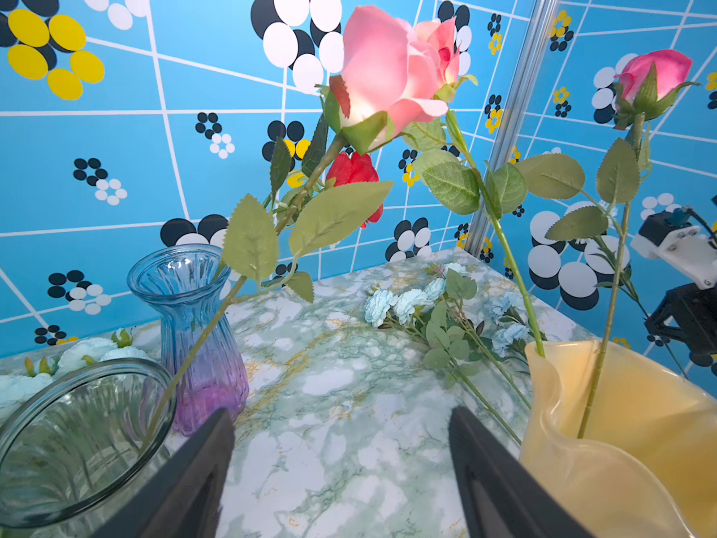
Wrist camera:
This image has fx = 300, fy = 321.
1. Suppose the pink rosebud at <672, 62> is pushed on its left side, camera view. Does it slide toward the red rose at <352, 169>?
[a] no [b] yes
[a] no
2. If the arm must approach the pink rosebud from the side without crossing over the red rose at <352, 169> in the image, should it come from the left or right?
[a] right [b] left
[a] right
